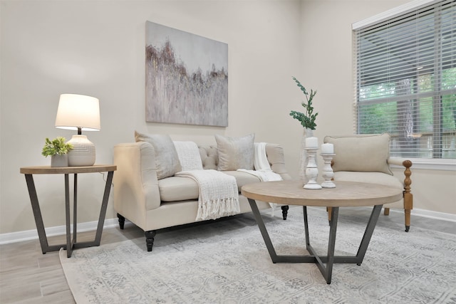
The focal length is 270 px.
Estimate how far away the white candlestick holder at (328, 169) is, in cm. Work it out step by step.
Edge pixels: (327, 150), (327, 188)
Real span ≈ 23.5 cm
Span in pixels = 188 - 150 = 38 px
Distance from the camera = focal length * real span / span in pixels = 270 * 23.5 / 38 = 167.0 cm
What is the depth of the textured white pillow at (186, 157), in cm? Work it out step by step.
Edge pixels: (185, 141), (191, 170)
Real span ≈ 30.4 cm
Span in pixels = sqrt((191 - 185)^2 + (170 - 141)^2) = 30 px
Distance from the camera = focal length * real span / span in pixels = 270 * 30.4 / 30 = 273.6 cm
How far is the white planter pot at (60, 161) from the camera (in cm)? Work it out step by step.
Edge pixels: (50, 160), (68, 160)
Real span ≈ 12.0 cm
Span in pixels = 68 - 50 = 18 px
Distance from the camera = focal length * real span / span in pixels = 270 * 12.0 / 18 = 180.0 cm
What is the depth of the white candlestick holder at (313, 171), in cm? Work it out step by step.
Edge pixels: (312, 148), (312, 189)
Real span ≈ 24.6 cm
Span in pixels = 189 - 148 = 41 px
Distance from the camera = focal length * real span / span in pixels = 270 * 24.6 / 41 = 162.0 cm
